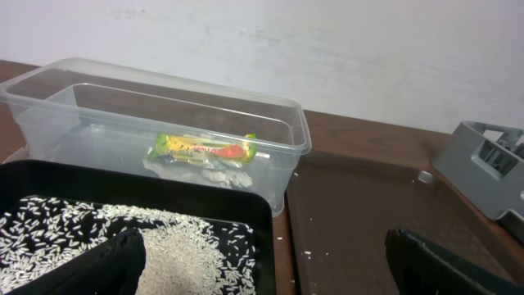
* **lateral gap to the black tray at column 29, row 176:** 9.4 in to the left
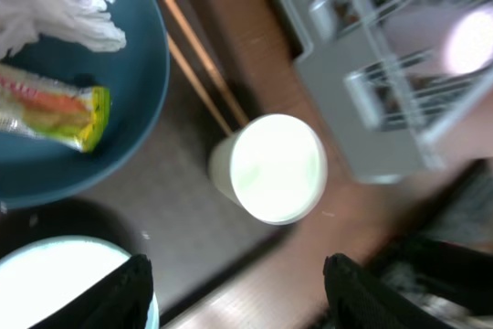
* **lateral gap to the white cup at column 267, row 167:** 0.9 in to the right
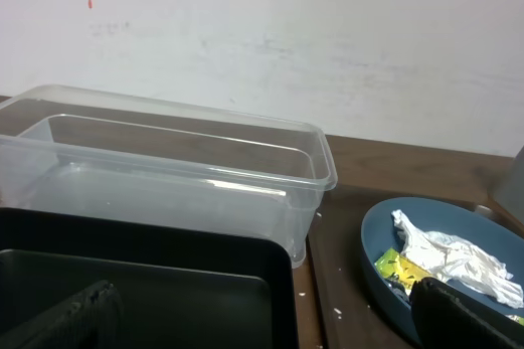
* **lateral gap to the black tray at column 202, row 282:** 2.1 in to the left
